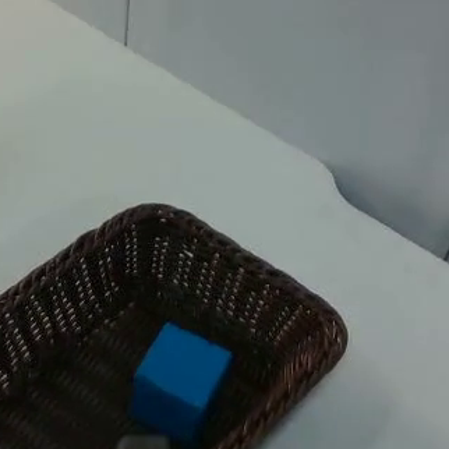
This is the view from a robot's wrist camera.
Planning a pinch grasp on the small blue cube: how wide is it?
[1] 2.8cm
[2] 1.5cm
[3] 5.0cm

3

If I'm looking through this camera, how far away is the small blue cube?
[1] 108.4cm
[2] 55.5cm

2

